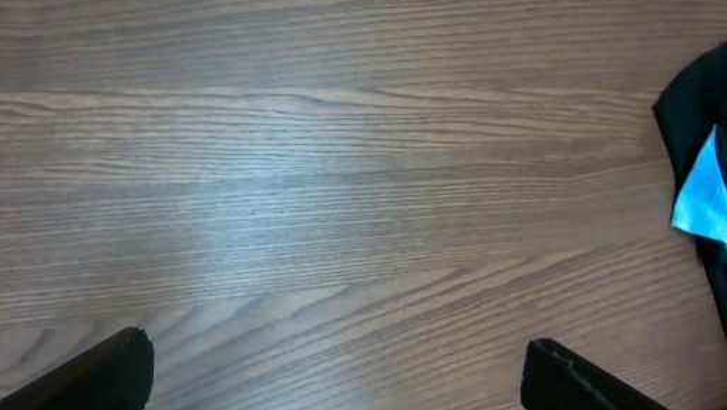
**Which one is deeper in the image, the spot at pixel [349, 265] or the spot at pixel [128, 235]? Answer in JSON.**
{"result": "spot at pixel [349, 265]"}

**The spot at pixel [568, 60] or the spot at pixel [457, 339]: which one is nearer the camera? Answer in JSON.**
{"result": "spot at pixel [457, 339]"}

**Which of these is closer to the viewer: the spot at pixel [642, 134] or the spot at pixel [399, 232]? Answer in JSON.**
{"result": "spot at pixel [399, 232]"}

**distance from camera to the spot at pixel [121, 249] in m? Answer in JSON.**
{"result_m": 0.318}

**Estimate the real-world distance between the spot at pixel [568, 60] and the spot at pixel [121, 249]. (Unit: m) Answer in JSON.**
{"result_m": 0.458}

